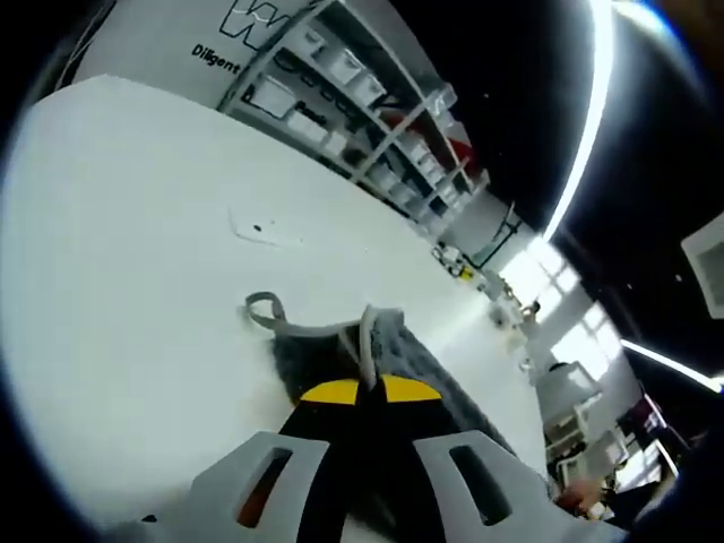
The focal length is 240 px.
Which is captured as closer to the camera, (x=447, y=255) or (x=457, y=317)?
(x=457, y=317)

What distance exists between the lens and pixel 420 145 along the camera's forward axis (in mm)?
2581

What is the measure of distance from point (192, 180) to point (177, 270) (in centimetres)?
15.0

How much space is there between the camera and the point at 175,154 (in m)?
0.216

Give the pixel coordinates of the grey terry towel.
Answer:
(341, 351)

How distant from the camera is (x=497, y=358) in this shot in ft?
1.877

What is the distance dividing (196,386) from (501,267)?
5991mm

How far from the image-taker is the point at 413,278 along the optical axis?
53.9 cm

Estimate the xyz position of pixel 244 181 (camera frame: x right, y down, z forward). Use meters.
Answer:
(-0.182, -0.133, 0.309)

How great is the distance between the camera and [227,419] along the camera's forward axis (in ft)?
0.304

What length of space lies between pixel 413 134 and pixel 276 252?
295.3 centimetres

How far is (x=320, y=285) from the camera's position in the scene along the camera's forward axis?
0.257m

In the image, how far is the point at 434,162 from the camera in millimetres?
2964

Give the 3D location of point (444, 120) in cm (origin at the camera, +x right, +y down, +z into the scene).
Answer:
(96.6, -186.8, 245.9)

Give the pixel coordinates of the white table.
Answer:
(136,250)

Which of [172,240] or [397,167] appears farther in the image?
[397,167]

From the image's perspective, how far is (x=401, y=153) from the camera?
3.290 metres

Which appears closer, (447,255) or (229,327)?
(229,327)

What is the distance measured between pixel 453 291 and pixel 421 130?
309.0cm
